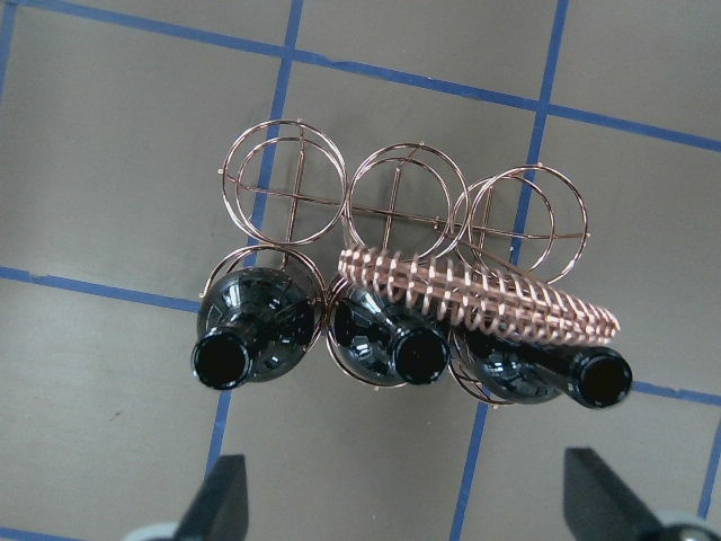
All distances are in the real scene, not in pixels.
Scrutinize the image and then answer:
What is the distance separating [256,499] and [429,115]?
15.22 inches

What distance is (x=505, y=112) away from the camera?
472mm

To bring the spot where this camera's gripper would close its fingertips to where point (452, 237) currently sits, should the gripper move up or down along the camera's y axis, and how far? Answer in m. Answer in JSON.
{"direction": "up", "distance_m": 0.084}

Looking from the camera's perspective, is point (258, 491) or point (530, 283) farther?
point (258, 491)

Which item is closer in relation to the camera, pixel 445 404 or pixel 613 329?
pixel 613 329

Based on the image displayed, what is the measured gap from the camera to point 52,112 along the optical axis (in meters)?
0.453

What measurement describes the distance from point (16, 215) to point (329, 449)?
1.145ft

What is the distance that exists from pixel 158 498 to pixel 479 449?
0.986 ft

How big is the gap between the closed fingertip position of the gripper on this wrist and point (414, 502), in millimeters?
368

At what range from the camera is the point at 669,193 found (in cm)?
48.4

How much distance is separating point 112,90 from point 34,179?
104 mm

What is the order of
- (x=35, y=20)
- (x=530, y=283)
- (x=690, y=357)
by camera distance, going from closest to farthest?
(x=530, y=283), (x=35, y=20), (x=690, y=357)

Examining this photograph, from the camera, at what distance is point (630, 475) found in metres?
0.498

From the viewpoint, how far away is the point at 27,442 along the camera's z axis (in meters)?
0.469

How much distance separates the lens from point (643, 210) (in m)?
0.484

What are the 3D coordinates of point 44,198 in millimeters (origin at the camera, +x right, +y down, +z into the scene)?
(-285, -60, 457)

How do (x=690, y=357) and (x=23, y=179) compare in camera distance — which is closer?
(x=23, y=179)

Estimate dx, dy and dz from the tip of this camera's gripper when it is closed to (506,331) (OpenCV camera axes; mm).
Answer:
(33, -39, 6)

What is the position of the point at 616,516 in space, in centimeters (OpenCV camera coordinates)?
(5.5, 5.5, 11.4)

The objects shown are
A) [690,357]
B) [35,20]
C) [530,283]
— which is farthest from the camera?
[690,357]

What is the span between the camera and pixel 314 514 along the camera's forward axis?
0.485 meters

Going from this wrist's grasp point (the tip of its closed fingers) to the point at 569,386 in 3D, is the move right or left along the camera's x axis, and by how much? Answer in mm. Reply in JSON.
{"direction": "right", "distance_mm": 72}

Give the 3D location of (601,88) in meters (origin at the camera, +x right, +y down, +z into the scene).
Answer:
(0.214, -0.163, 0.475)

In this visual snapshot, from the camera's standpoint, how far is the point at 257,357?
0.756 ft

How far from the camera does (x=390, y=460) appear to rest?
48.5 centimetres

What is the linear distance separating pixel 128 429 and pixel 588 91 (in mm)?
520

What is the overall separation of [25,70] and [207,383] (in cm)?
39.1
